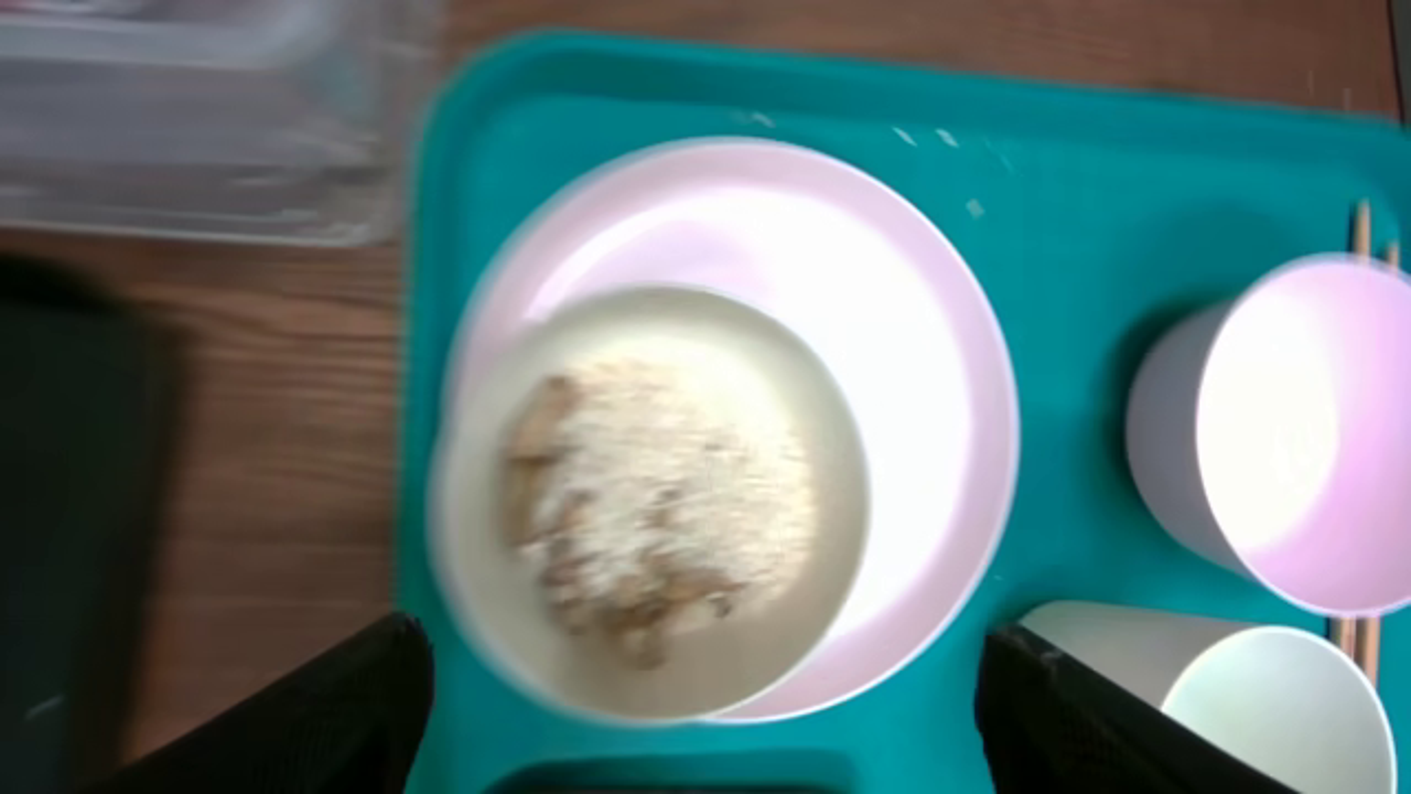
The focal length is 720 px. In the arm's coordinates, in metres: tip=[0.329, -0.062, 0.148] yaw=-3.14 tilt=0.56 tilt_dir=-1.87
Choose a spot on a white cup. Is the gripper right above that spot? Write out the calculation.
White cup: at (1246, 689)
Spot straight below the gripper: (630, 543)
Error right in the picture ≈ 0.170 m
Error up in the picture ≈ -0.038 m
Picture right, in the arm's axes = (cos(yaw), sin(yaw)) = (cos(-3.14), sin(-3.14)) = (-1.000, -0.002)
Picture up, in the arm's axes = (-sin(yaw), cos(yaw)) = (0.002, -1.000)
Move = error right · picture right + error up · picture up = 0.170 · (-1.000, -0.002) + (-0.038) · (0.002, -1.000) = (-0.170, 0.038) m
Target = tip + move = (0.329, -0.062) + (-0.170, 0.038) = (0.159, -0.024) m
Distance to move = √((-0.170)² + 0.038²) = 0.174 m
Lined up (within 0.02 m)? 0.174 ≥ 0.02, so no
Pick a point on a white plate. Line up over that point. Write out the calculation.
White plate: at (902, 307)
Spot straight below the gripper: (630, 543)
Error right in the picture ≈ 0.095 m
Error up in the picture ≈ 0.079 m
Picture right, in the arm's axes = (cos(yaw), sin(yaw)) = (cos(-3.14), sin(-3.14)) = (-1.000, -0.002)
Picture up, in the arm's axes = (-sin(yaw), cos(yaw)) = (0.002, -1.000)
Move = error right · picture right + error up · picture up = 0.095 · (-1.000, -0.002) + 0.079 · (0.002, -1.000) = (-0.095, -0.079) m
Target = tip + move = (0.329, -0.062) + (-0.095, -0.079) = (0.234, -0.141) m
Distance to move = √((-0.095)² + (-0.079)²) = 0.124 m
Lined up before the move (within 0.02 m)? 0.124 ≥ 0.02, so no
